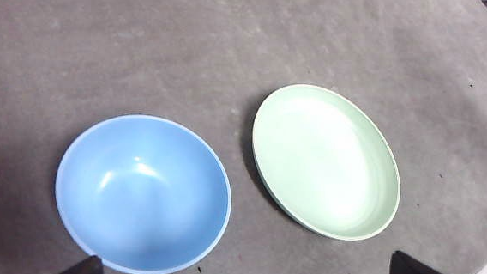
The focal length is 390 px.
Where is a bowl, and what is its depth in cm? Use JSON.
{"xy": [143, 189], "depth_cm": 35.5}
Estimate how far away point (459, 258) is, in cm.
50.4
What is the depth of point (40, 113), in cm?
35.7
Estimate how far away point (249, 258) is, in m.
0.380
